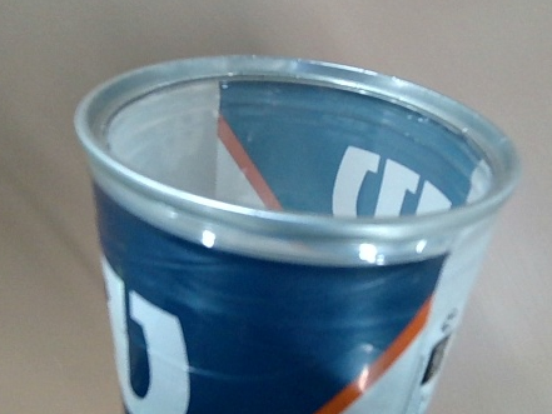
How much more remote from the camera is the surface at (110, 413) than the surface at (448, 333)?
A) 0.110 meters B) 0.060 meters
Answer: A
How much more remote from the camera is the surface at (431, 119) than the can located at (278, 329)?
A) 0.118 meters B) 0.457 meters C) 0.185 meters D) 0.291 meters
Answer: A
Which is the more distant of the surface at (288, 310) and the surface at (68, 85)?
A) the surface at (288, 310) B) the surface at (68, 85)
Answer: B
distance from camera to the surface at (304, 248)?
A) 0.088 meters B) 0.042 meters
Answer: A
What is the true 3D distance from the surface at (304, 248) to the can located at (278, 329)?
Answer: 0.015 meters.
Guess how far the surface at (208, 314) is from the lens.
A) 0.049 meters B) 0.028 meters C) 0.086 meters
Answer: C
